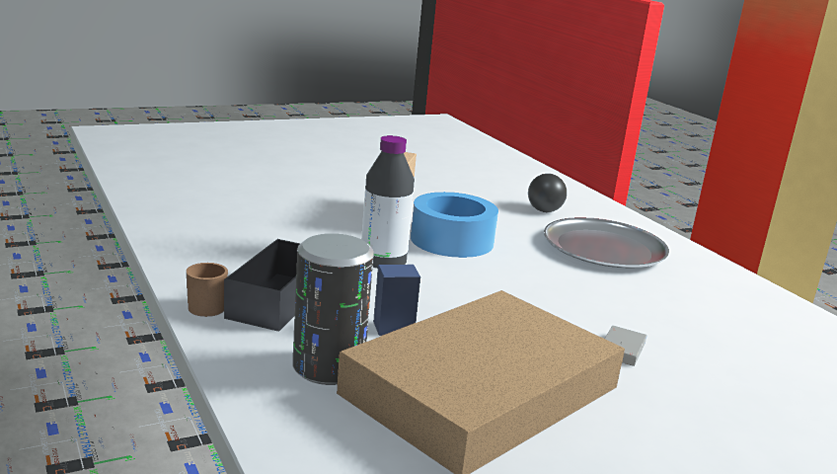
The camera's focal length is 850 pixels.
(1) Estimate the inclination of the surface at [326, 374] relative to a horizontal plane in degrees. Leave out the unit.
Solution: 90
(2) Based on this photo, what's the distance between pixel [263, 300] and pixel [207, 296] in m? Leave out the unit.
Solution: 0.058
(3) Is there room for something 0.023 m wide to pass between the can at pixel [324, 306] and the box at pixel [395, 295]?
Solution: Yes
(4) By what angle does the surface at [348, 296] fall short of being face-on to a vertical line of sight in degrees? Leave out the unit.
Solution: 90
